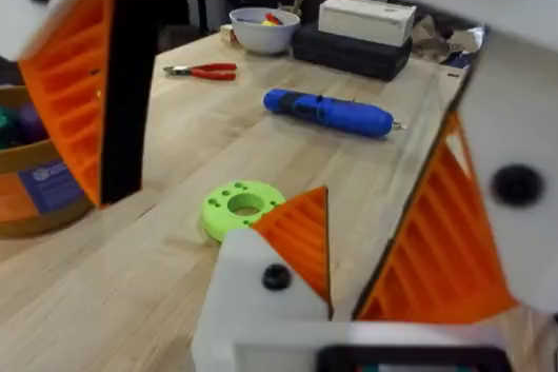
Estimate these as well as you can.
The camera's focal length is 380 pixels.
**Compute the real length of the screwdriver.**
20.7 centimeters.

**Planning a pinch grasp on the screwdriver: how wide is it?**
4.4 centimeters.

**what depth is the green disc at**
42.4 centimeters.

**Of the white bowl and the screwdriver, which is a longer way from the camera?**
The white bowl.

